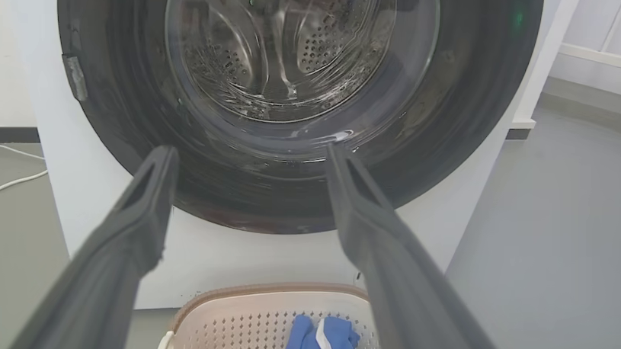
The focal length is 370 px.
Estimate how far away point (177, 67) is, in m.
0.443
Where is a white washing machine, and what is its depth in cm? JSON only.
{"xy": [272, 11], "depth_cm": 44.0}
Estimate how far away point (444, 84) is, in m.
0.435
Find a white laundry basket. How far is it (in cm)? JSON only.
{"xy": [231, 325], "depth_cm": 53.1}
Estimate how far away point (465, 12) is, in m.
0.395
